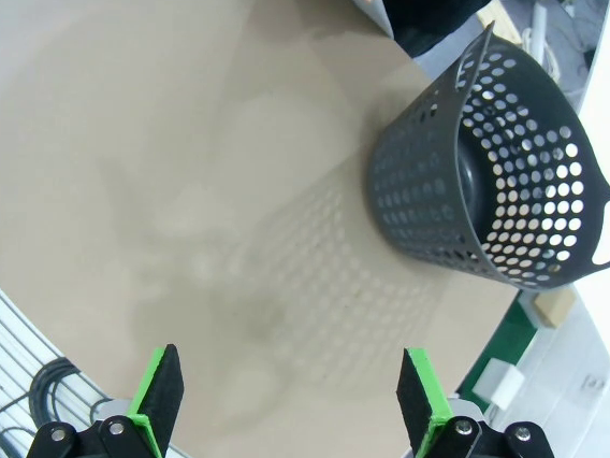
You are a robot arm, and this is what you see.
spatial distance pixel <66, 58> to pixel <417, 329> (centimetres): 56.5
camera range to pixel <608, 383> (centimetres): 106.7
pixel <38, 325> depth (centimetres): 34.8
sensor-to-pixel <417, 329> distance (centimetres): 49.4
